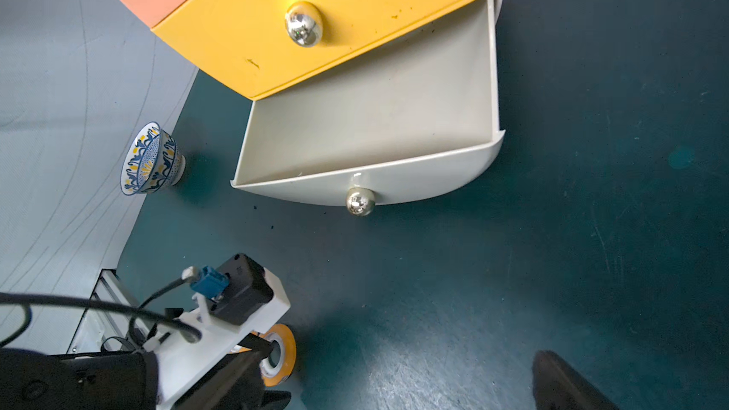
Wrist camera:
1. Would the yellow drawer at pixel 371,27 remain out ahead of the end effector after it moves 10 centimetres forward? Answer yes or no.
Yes
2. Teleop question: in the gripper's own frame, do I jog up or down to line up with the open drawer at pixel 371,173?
up
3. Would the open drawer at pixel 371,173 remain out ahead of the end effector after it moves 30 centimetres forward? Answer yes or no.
No
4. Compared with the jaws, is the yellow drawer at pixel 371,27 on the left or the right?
left
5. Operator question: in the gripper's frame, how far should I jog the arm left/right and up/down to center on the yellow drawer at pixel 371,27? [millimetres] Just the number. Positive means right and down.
(-16, -105)
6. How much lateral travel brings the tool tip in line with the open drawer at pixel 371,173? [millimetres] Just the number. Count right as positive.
-16
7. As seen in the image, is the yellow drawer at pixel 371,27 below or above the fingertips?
Above
